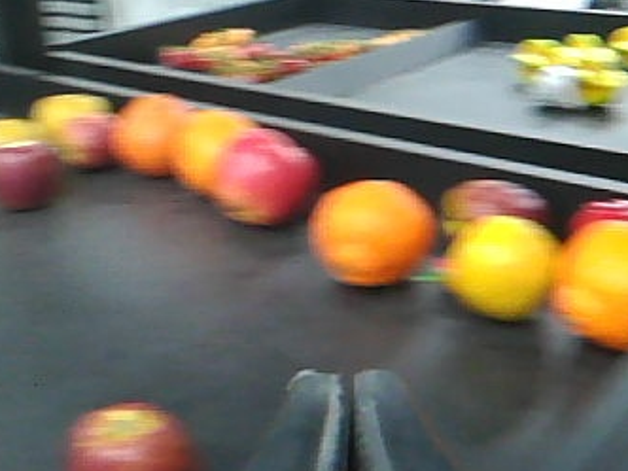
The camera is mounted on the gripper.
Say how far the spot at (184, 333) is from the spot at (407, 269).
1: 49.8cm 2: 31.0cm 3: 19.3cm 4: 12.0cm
3: 19.3cm

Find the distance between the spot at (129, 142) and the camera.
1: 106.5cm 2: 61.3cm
1: 106.5cm

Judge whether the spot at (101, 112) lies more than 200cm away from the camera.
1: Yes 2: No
2: No

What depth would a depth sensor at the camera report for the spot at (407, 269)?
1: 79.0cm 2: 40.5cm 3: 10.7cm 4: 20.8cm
1: 79.0cm

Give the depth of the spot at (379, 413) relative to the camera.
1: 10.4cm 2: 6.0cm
1: 10.4cm

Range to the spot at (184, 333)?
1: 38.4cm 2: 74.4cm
2: 74.4cm

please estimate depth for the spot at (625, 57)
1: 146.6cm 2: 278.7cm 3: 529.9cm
1: 146.6cm

